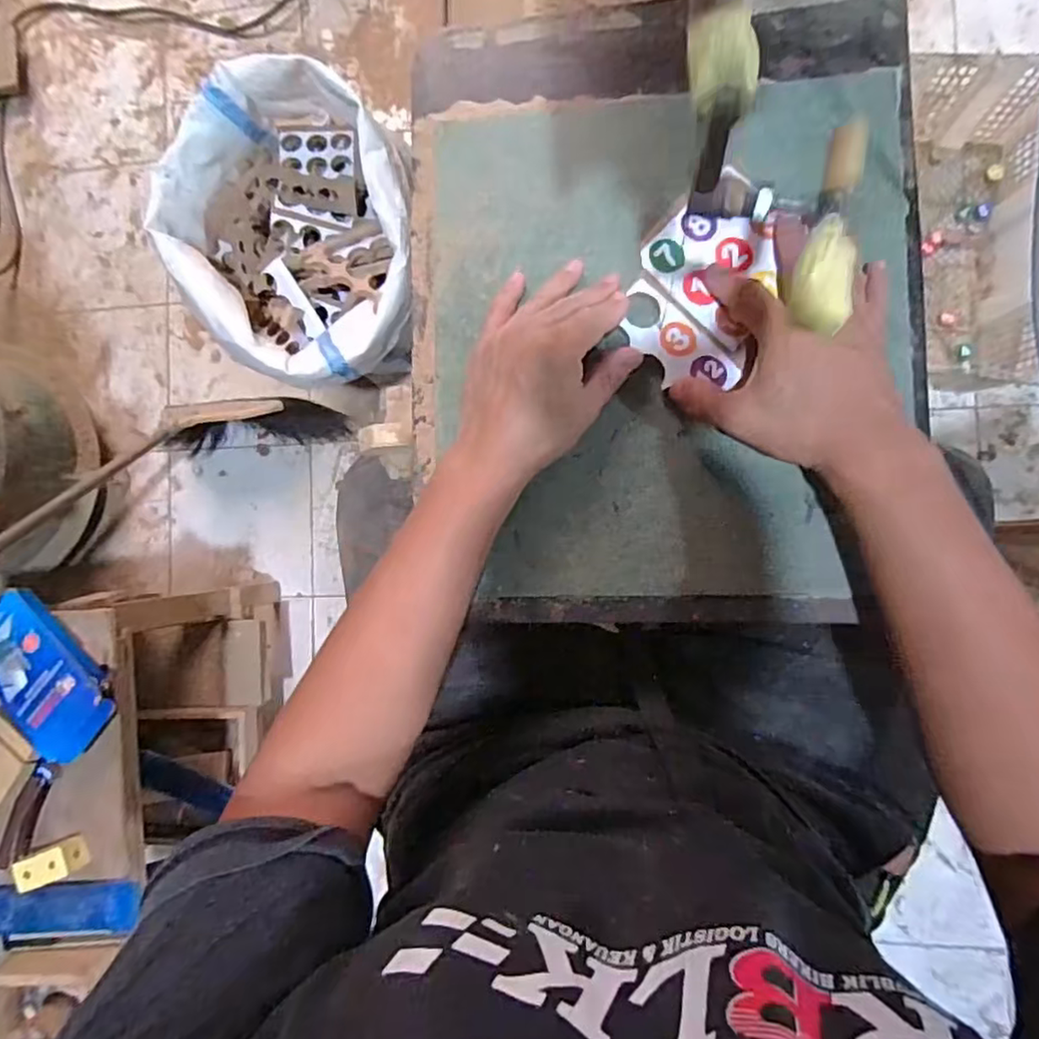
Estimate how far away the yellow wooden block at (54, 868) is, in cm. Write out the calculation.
Edge pixels: (11, 881), (88, 849)
Real size ≈ 9.2 cm
Size in the image = √((88 − 11)² + (881 − 849)²) = 83 px
Focal length ≈ 610 px
Depth = focal length × real size / size in the image = 610 × 9.2 / 83 = 67.6 cm
